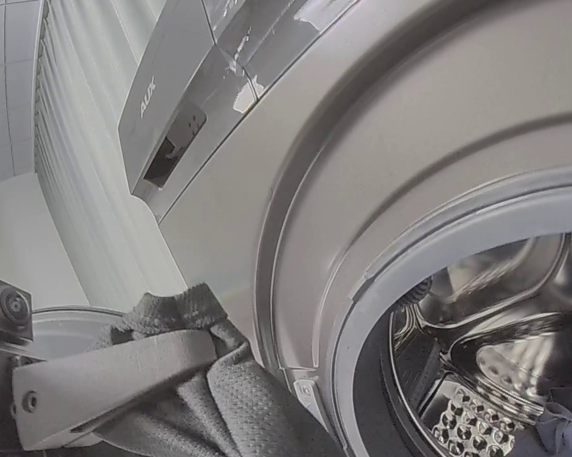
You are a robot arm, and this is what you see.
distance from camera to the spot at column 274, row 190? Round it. Roughly 0.19 m.
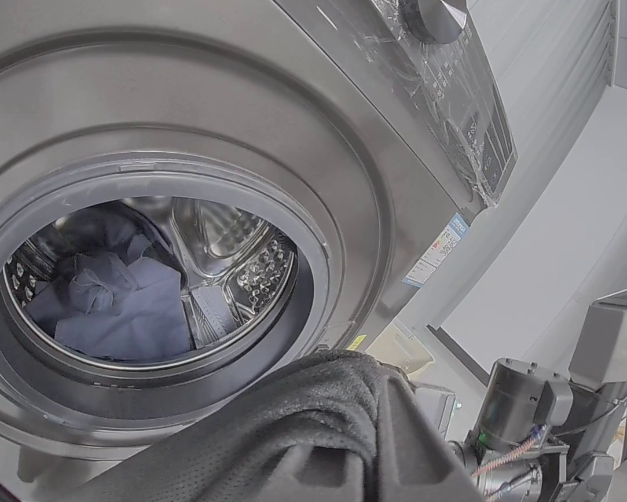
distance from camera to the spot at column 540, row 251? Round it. Roughly 1.99 m.
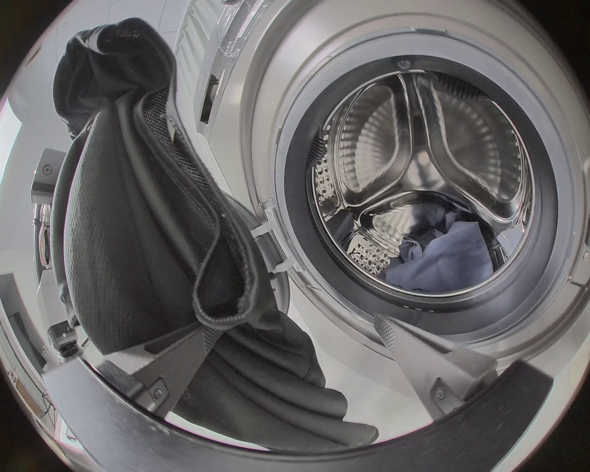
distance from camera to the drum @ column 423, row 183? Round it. Roughly 0.29 m.
